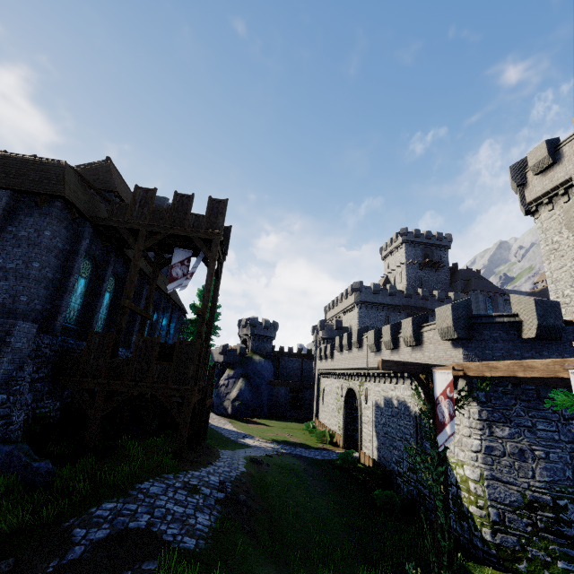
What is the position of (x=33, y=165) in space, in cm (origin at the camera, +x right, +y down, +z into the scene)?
(-1281, -615, 1452)

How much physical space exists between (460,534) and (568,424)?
739 cm

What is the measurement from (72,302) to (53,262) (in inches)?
107

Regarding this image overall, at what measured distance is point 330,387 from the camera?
3903 centimetres

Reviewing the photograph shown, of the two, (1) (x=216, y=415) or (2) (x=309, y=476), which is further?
(1) (x=216, y=415)

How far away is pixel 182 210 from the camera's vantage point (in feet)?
52.1

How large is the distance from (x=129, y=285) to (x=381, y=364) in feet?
40.6

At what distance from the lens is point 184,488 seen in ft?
32.6

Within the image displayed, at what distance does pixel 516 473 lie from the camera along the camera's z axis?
42.2ft

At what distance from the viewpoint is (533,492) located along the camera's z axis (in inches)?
487

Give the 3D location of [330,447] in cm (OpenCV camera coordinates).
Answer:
(478, 1761, 3156)

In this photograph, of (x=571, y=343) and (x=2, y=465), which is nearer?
(x=2, y=465)

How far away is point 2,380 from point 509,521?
68.9ft

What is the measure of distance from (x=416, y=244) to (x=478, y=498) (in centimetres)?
5446

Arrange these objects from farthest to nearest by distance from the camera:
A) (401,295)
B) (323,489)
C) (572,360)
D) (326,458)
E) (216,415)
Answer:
(401,295), (216,415), (326,458), (323,489), (572,360)

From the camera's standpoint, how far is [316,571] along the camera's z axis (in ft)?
32.0

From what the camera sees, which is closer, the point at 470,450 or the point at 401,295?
the point at 470,450

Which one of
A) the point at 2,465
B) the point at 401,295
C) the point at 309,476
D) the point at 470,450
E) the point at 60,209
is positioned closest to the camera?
the point at 2,465

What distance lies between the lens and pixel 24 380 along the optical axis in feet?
35.1

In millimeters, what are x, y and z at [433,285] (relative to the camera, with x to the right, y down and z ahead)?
(30034, -276, 58781)

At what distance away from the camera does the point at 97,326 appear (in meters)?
17.8

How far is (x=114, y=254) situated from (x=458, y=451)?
22.5 metres

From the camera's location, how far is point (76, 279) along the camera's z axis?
47.3ft
